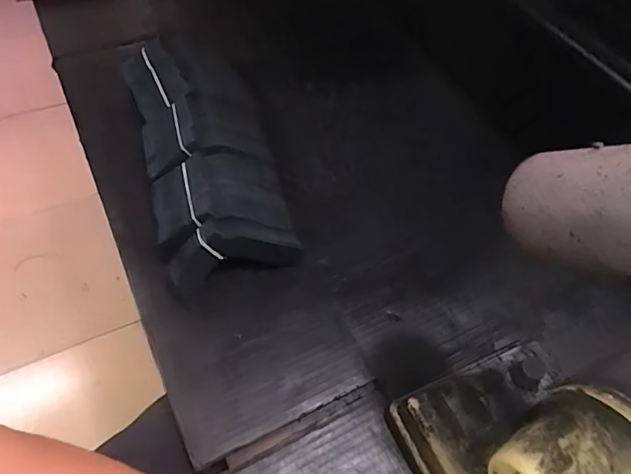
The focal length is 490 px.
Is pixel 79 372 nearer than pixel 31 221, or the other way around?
pixel 79 372

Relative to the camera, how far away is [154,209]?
0.590 m

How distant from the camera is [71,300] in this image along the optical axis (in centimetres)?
138.4

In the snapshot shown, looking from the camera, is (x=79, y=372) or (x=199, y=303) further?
(x=79, y=372)

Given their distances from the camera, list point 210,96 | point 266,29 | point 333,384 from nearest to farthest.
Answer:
point 333,384
point 210,96
point 266,29

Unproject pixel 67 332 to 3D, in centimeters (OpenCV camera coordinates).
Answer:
(-67.5, 26.0, 133.5)

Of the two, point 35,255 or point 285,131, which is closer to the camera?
point 285,131

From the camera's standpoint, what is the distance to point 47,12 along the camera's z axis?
3.012 ft

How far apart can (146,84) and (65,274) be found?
918mm

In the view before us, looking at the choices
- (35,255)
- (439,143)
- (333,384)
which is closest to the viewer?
(333,384)

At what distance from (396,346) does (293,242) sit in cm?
16.8

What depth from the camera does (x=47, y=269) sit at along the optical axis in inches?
55.49

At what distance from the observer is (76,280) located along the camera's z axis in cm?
139.8

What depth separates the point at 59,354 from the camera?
127.1cm

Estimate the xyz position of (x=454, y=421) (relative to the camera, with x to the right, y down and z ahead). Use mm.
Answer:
(120, 160, 423)

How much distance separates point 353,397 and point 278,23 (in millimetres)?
716

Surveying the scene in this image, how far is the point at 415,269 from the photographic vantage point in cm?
60.0

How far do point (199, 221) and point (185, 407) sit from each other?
0.191 m

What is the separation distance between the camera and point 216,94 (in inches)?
25.68

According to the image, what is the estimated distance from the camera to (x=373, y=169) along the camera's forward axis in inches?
27.59

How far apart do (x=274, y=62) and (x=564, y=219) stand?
2.534ft

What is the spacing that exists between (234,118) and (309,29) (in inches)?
15.48

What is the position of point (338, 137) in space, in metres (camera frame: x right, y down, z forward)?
(0.033, -0.145, 0.712)
